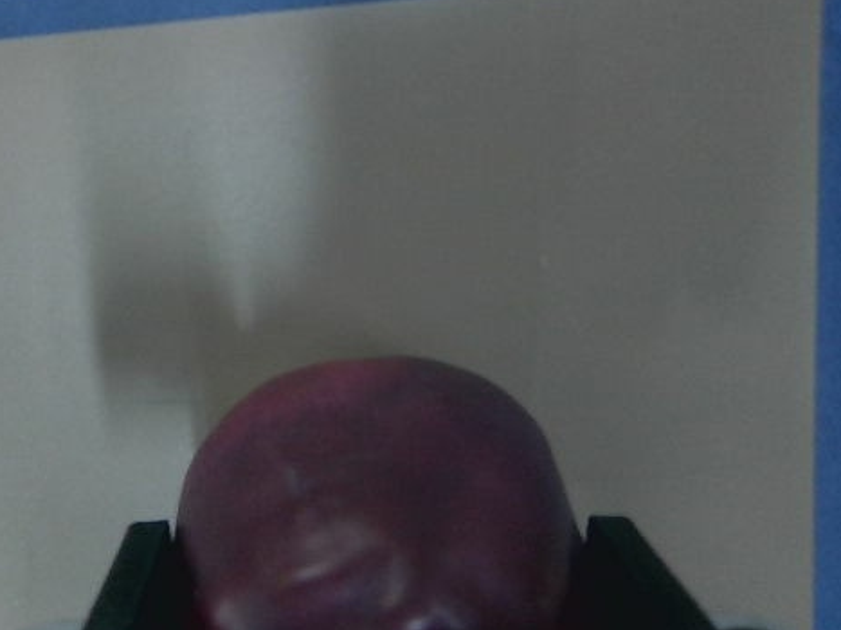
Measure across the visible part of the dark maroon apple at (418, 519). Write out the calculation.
Actual span ≈ 6.9 cm
Endpoints: (179, 519), (571, 519)
Span in pixels = 571 - 179 = 392 px
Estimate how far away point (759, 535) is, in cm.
18.2
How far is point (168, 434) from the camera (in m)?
0.183
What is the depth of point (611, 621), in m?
0.136
